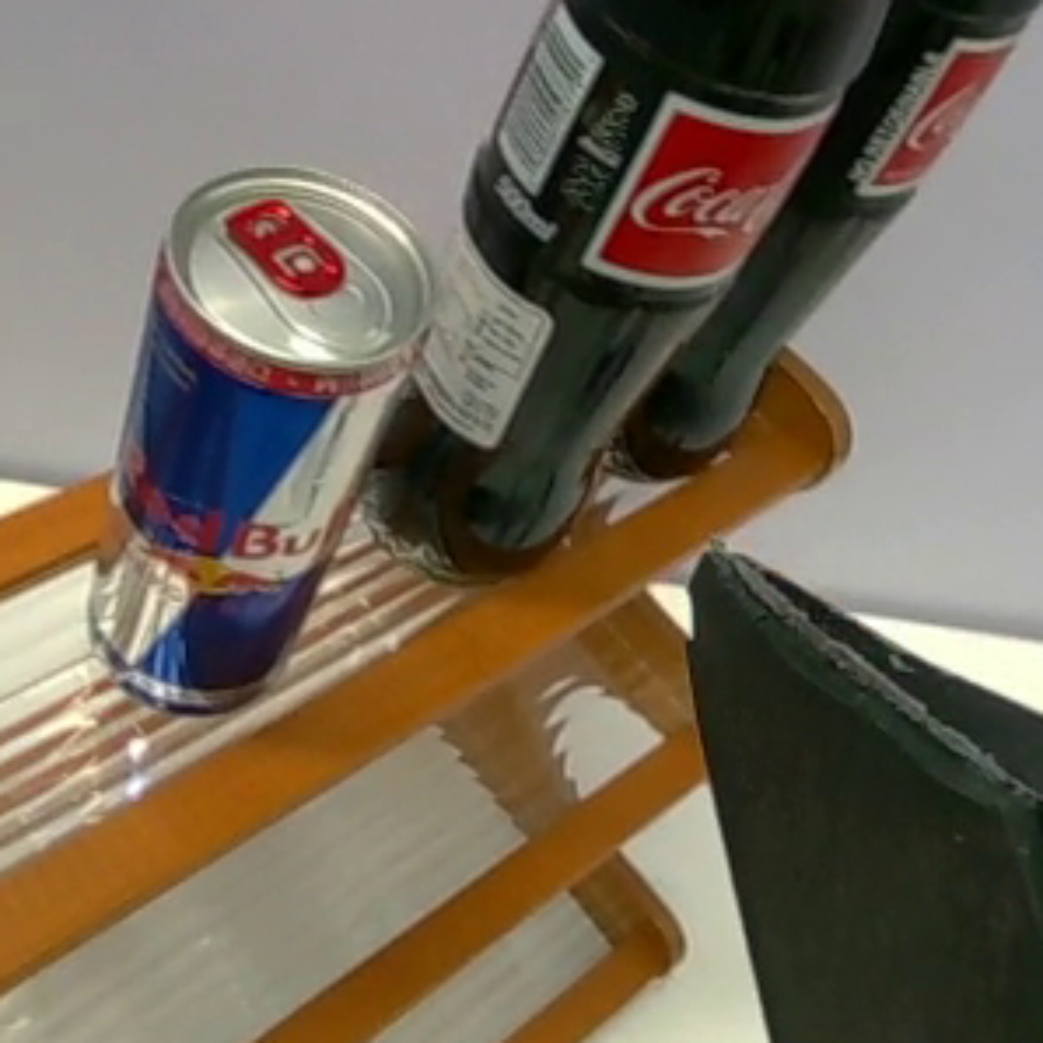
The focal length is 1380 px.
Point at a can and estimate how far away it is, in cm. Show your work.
Position in the image: (288, 313)
Opposite edges: (127, 416), (364, 466)
Span in pixels = sqrt((364 - 127)^2 + (466 - 416)^2) = 242 px
True span ≈ 4.7 cm
Distance from the camera = focal length * true span / span in pixels = 1380 * 4.7 / 242 = 26.8 cm
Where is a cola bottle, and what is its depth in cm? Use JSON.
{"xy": [715, 15], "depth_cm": 24.7}
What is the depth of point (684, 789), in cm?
51.2
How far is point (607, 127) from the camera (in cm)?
26.6
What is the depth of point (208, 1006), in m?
0.569
